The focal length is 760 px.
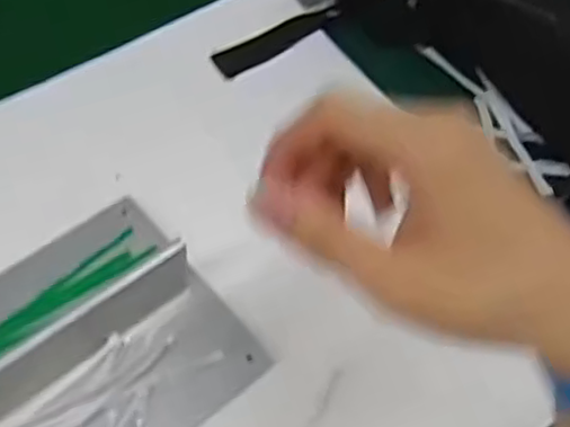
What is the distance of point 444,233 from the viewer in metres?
0.280

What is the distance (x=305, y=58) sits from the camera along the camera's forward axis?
1.857ft

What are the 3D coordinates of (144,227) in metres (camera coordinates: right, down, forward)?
(-0.087, 0.008, 0.462)

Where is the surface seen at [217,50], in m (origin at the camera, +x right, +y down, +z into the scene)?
(-0.049, -0.118, 0.551)

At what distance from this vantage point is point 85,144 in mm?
550

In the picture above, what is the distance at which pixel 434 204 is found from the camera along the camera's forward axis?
27.9 cm

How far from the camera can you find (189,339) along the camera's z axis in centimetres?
42.0

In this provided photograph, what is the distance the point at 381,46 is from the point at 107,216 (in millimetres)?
250

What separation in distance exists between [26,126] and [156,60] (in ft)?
0.348

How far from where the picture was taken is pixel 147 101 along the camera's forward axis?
1.811 ft

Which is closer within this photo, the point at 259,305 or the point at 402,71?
the point at 259,305

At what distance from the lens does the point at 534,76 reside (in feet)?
1.752

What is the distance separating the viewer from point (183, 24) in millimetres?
554

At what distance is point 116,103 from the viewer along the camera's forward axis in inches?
21.73

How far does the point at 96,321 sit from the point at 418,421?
18.8 centimetres

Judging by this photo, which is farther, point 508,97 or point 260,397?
point 508,97

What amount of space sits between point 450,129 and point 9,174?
36.2cm

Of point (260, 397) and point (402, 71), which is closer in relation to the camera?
point (260, 397)

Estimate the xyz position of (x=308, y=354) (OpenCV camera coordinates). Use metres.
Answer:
(0.013, 0.082, 0.444)

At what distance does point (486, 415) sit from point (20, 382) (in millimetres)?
251

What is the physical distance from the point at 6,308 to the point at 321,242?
23.6 cm
